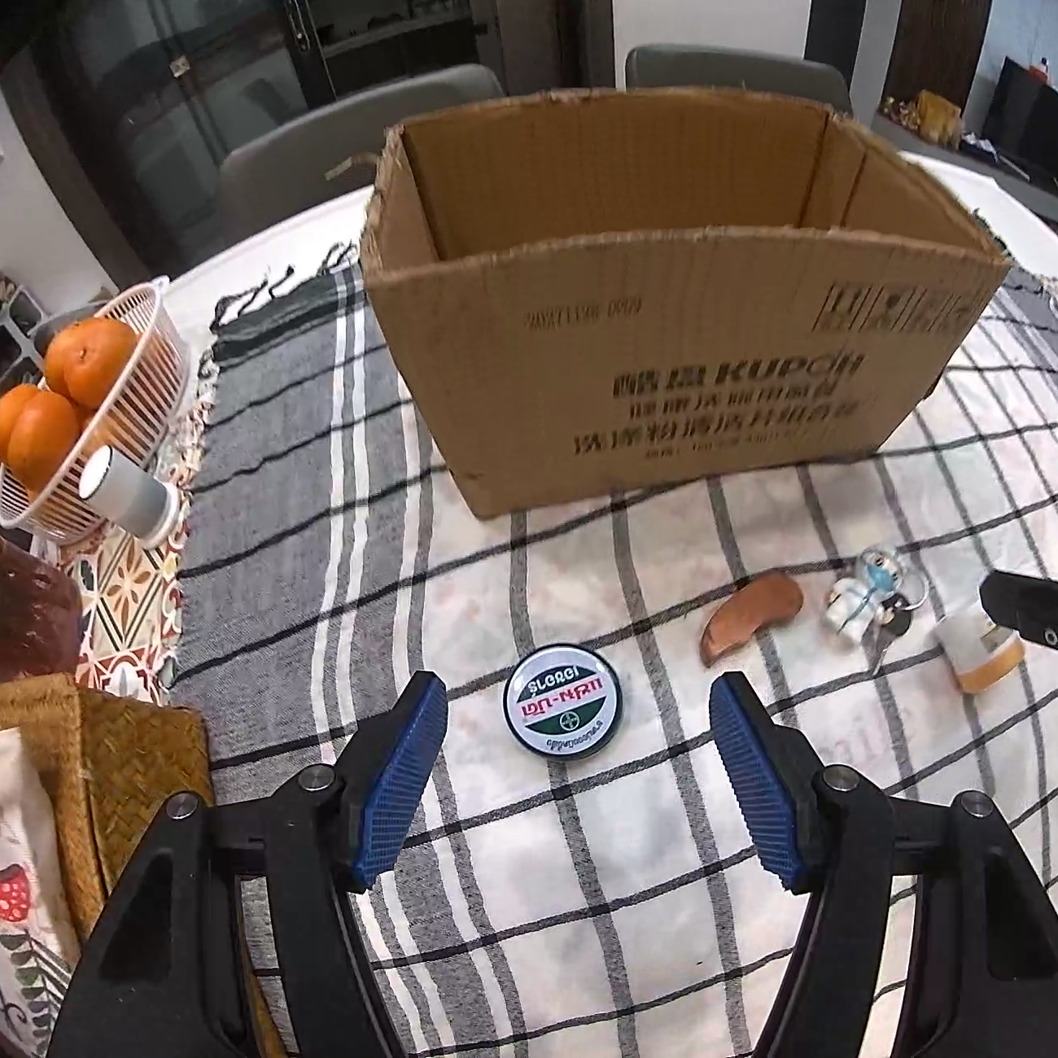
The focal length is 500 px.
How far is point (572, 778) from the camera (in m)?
0.199
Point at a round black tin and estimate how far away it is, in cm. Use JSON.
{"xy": [565, 711], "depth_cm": 19.3}
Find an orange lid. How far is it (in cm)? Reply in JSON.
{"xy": [980, 650], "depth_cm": 17.2}
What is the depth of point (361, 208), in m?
0.398
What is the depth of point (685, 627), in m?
0.221
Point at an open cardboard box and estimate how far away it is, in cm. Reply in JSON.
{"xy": [690, 382], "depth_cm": 16.8}
